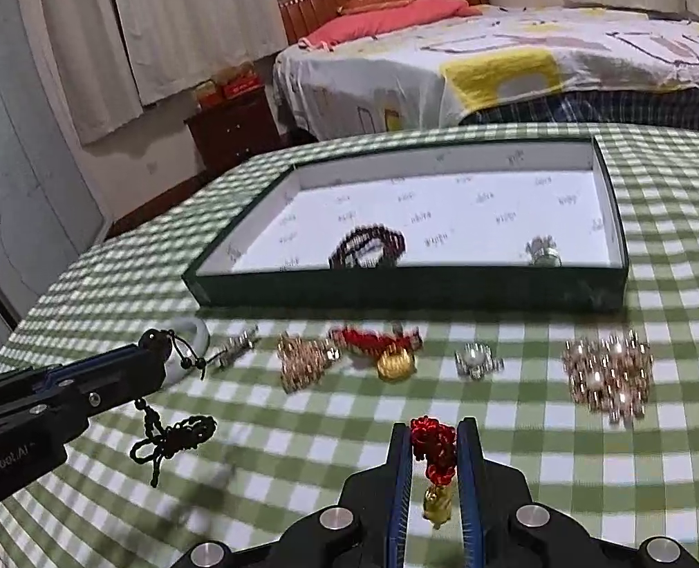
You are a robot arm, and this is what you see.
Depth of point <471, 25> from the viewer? 1.300 m
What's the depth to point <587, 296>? 0.212 m
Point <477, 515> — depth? 0.070 m
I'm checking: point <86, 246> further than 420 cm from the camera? no
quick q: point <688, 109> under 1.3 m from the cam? yes
